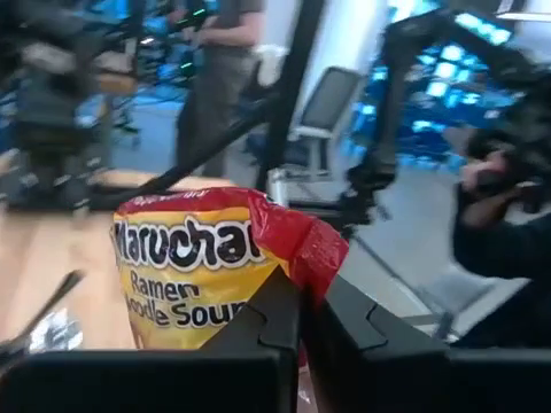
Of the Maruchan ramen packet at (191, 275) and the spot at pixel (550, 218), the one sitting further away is the spot at pixel (550, 218).
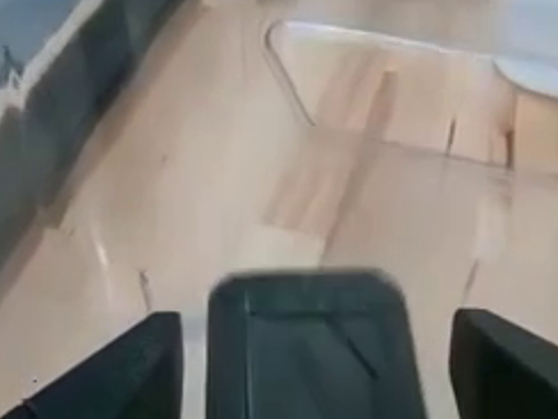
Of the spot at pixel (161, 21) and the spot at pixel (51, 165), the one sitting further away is the spot at pixel (161, 21).
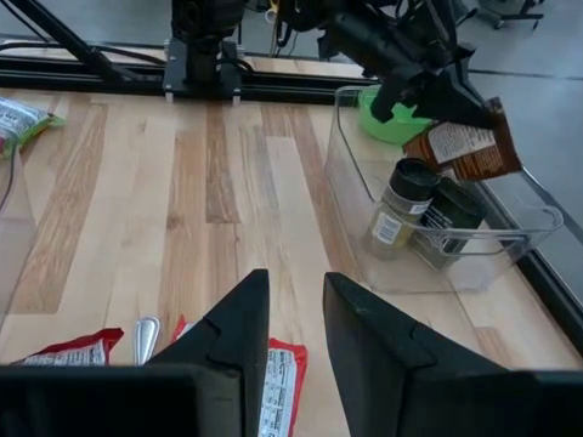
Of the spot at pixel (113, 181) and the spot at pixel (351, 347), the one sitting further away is the spot at pixel (113, 181).
